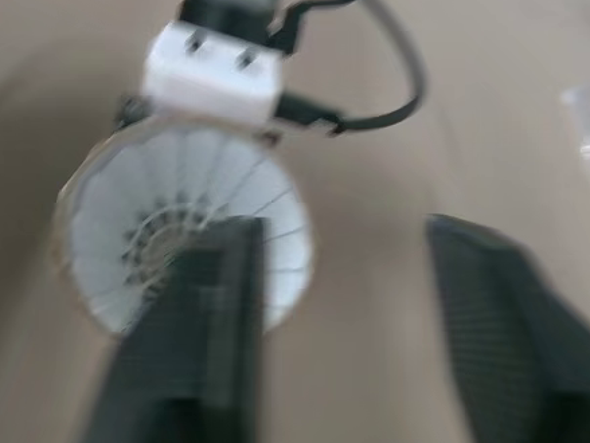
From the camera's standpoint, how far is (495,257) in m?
0.076

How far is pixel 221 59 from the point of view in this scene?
19.4 cm

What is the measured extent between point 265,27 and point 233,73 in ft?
0.215

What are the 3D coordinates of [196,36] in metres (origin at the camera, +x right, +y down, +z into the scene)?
(-0.038, -0.071, 0.197)

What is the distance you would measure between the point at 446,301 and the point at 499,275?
2.0 centimetres

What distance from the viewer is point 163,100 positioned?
18.9 cm

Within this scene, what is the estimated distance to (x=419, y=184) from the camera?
361 mm

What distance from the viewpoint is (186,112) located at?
0.193 meters

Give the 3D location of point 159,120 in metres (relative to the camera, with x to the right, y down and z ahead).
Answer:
(-0.051, -0.038, 0.196)

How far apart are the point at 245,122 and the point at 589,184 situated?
1.101ft

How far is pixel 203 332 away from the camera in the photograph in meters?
0.063

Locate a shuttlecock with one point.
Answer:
(186, 227)

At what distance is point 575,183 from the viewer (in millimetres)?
414

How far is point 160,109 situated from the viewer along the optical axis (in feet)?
0.632

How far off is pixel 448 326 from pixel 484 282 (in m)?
0.017
